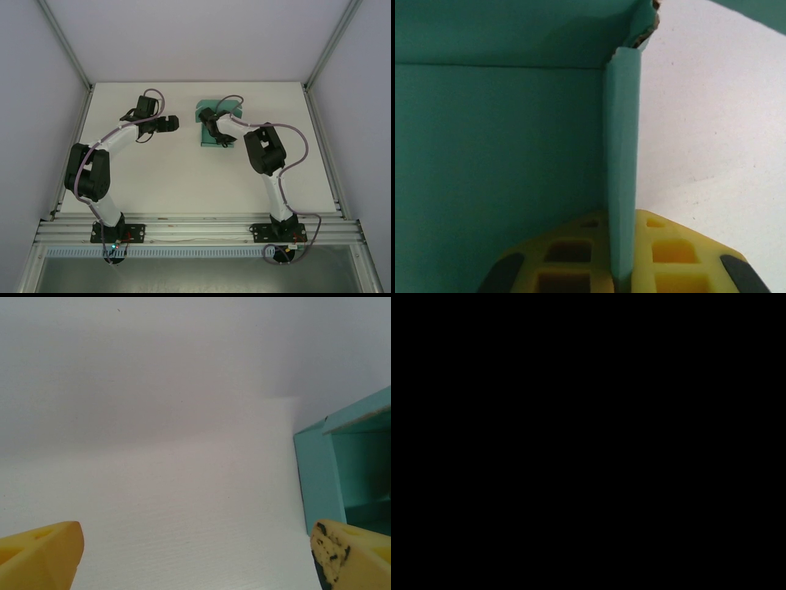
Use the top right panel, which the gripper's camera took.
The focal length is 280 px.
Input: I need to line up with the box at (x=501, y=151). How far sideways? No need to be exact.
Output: About 0.04 m to the left, I think.
